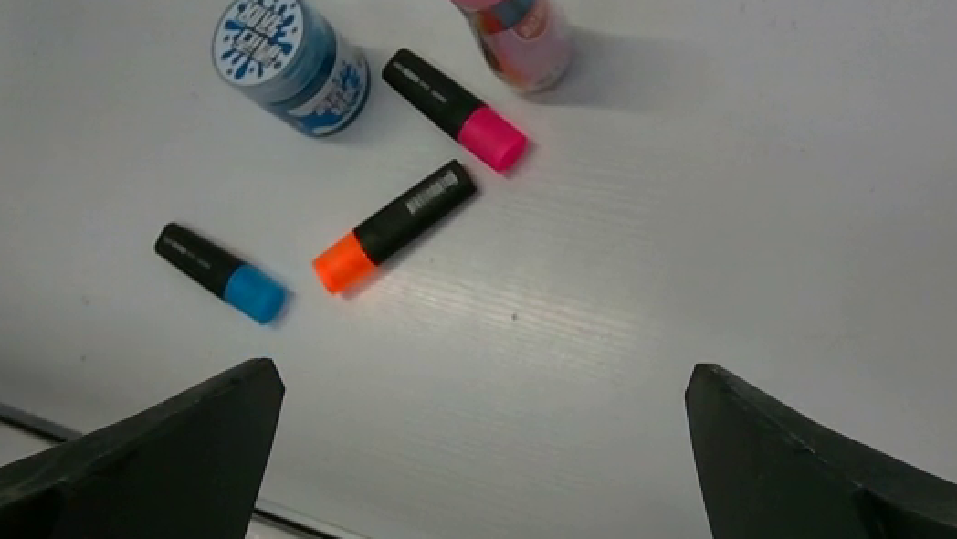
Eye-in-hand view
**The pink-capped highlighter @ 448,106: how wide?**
That'd be about 1.0 inches.

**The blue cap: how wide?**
That'd be about 1.4 inches.

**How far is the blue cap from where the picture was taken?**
The blue cap sits about 16.9 inches away.

